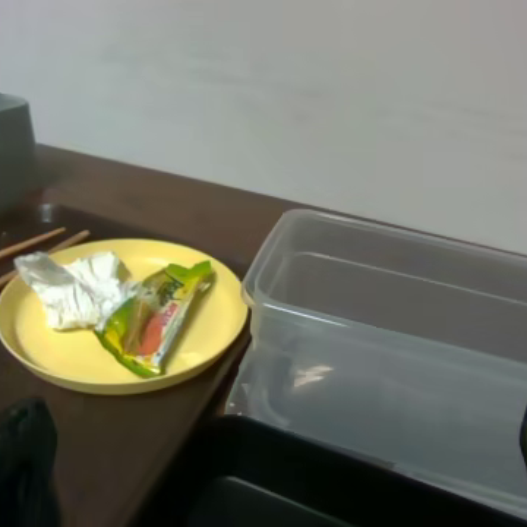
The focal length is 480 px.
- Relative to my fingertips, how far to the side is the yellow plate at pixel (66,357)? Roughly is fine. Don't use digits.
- left: fifteen centimetres
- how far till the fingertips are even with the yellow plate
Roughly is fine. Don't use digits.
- twenty centimetres
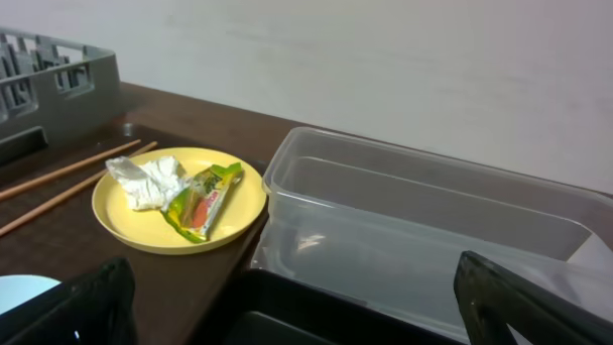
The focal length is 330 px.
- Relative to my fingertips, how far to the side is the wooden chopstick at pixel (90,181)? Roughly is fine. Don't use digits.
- left: twenty-four centimetres
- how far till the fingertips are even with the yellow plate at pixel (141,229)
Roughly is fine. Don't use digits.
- twenty centimetres
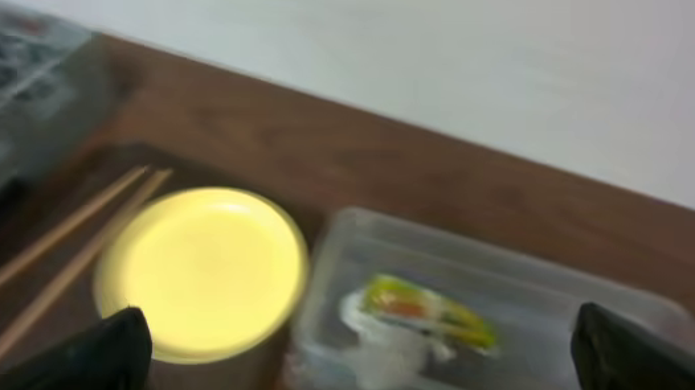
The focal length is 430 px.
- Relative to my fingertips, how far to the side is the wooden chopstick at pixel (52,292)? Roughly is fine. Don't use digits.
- left: twenty-eight centimetres
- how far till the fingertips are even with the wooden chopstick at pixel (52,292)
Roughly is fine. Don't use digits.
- twenty-four centimetres
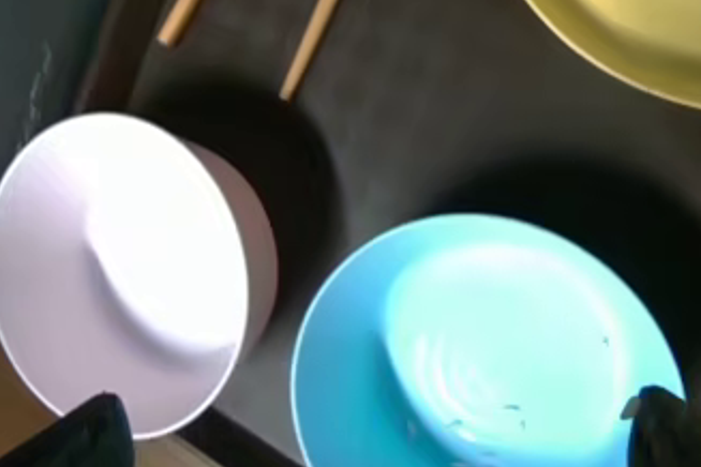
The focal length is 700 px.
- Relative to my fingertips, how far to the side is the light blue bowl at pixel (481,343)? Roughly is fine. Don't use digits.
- right: four centimetres
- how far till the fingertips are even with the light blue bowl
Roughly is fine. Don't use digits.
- thirteen centimetres
